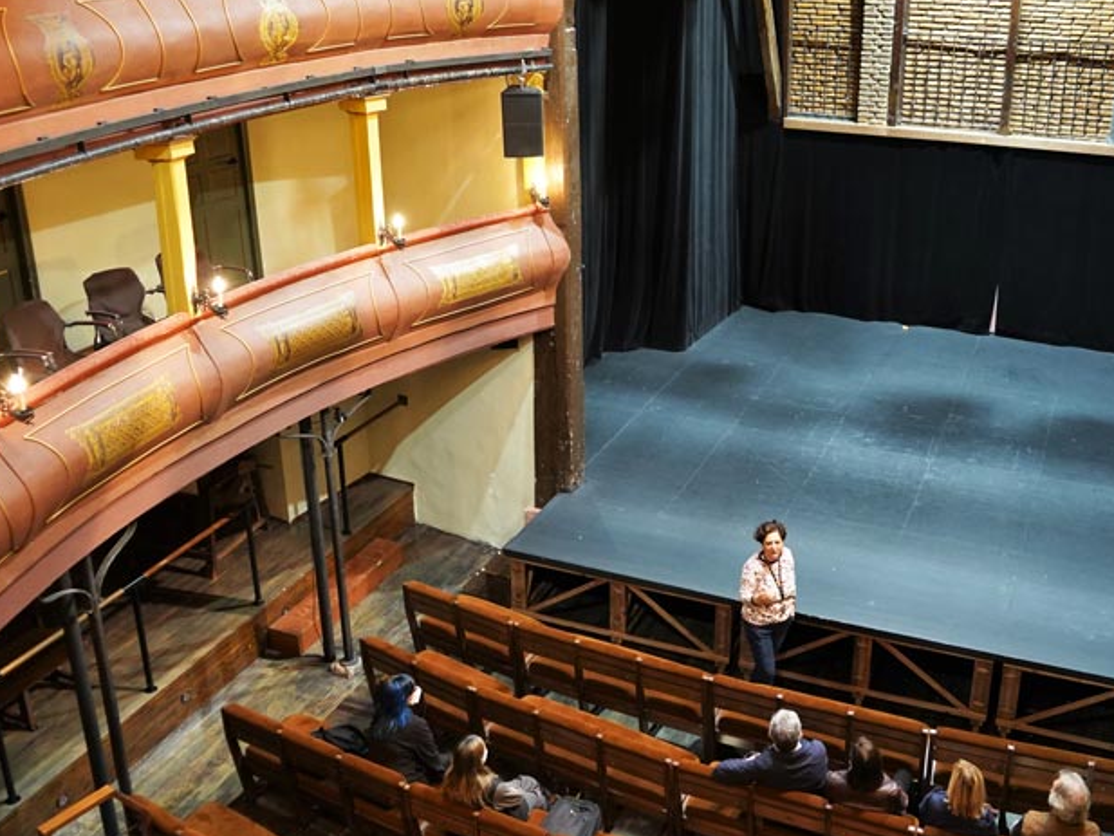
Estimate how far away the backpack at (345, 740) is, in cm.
733.6
